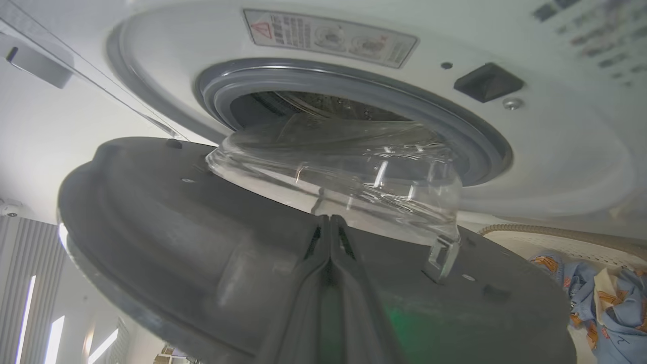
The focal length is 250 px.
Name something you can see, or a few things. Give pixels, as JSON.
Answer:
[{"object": "grey gasket", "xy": [354, 89]}]

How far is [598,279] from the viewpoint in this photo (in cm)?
34.3

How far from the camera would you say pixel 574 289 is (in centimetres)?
36.2

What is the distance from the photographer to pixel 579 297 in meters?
0.36

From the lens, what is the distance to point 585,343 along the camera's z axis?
36.9 cm

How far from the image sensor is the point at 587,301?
354 mm
